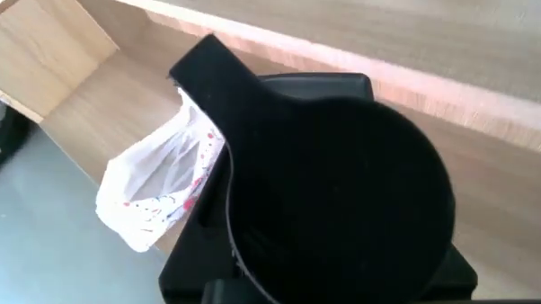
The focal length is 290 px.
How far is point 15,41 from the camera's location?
2.268ft

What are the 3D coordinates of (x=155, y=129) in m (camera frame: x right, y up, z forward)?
(-0.253, 0.050, 0.642)

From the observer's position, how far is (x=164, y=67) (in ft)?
2.503

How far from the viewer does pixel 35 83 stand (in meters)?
0.755

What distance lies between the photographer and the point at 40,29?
0.715m

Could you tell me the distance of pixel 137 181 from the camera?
56.3 cm

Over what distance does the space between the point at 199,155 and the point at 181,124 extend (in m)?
0.074

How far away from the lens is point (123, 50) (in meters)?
0.863

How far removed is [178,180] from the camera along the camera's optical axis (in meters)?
0.591

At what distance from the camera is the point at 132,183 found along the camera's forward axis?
0.556 m

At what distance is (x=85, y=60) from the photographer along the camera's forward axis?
81.8cm

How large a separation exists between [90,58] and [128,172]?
463 millimetres

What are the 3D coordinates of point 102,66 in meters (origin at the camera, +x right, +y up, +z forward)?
(-0.487, 0.250, 0.846)

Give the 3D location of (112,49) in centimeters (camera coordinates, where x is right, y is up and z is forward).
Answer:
(-46.4, 30.0, 85.7)
